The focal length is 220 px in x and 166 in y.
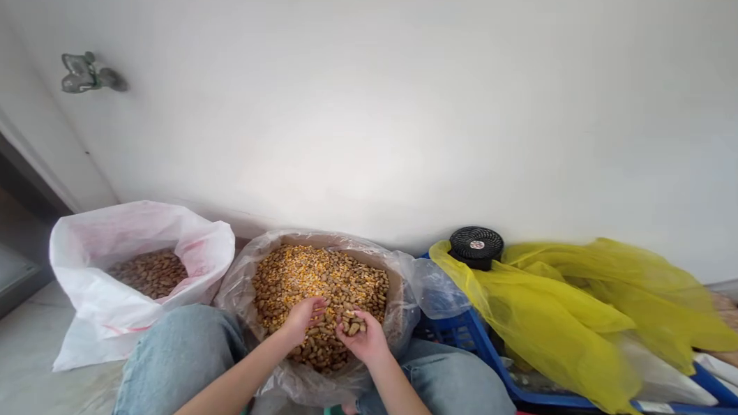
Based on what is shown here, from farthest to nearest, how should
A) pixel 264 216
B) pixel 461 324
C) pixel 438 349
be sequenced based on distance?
pixel 264 216 → pixel 461 324 → pixel 438 349

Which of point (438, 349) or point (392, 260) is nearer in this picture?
point (438, 349)

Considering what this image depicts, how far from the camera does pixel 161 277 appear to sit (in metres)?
0.60

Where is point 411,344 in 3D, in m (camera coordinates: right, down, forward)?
(0.100, 0.463, 0.590)

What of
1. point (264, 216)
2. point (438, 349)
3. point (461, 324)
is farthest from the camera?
point (264, 216)

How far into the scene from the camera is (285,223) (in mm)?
715

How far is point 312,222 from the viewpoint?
2.383 feet

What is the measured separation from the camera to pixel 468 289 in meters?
0.60

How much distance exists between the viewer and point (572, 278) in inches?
33.91

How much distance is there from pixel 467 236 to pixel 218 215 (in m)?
0.82

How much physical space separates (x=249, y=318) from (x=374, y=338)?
26.7 centimetres

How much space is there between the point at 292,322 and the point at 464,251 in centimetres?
58.3

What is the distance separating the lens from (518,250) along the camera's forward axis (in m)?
0.81

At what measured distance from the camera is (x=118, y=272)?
57.6 centimetres

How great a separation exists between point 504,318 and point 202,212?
943mm

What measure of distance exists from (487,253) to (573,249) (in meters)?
0.27

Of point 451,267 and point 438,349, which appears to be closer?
point 438,349

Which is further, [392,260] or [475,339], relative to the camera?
[392,260]

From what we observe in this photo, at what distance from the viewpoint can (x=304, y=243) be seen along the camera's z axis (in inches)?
28.82

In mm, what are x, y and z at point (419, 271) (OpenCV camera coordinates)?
(140, 251, 686)

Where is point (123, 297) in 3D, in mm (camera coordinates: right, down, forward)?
(-428, 211, 312)

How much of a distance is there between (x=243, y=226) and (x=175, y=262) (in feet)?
0.93

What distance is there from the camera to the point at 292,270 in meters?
0.65
